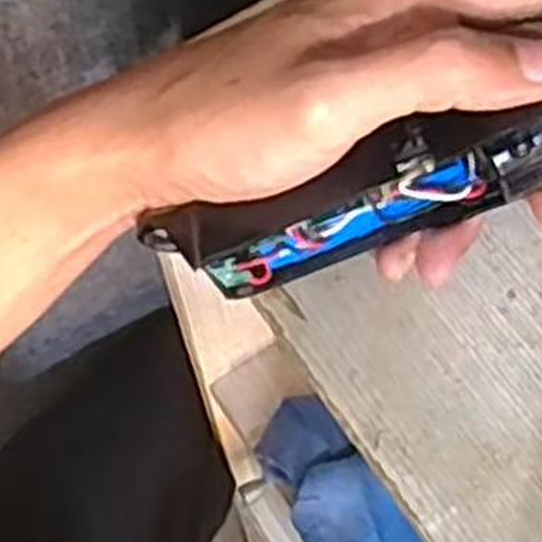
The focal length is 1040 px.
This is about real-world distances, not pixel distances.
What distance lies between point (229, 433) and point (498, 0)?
506 mm

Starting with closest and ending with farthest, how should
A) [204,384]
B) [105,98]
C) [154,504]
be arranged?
1. [105,98]
2. [204,384]
3. [154,504]

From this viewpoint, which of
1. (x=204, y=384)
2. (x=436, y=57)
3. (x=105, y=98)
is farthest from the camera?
(x=204, y=384)

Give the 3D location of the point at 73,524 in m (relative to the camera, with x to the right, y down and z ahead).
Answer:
(-0.119, 0.153, 0.632)

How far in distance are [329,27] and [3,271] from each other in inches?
5.08

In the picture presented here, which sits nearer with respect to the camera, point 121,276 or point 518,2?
point 518,2

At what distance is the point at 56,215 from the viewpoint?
0.320 m

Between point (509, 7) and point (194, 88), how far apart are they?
0.093 m

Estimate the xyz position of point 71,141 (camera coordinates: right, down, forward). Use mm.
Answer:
(-58, -38, 303)

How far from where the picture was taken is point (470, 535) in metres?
0.297

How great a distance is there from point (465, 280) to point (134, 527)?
382mm

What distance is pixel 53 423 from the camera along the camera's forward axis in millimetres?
686

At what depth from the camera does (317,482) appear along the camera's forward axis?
0.566 m

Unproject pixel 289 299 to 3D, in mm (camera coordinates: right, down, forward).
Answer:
(6, 9, 330)

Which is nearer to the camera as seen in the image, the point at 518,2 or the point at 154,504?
the point at 518,2

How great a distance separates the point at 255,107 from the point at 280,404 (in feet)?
1.117

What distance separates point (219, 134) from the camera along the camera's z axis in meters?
0.281

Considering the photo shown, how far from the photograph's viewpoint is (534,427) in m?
0.308

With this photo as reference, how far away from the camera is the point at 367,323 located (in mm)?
327

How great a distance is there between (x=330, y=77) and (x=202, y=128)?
0.039 m

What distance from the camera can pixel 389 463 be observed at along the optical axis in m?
0.307

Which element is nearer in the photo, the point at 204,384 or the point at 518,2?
the point at 518,2

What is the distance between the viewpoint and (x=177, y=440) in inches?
26.50
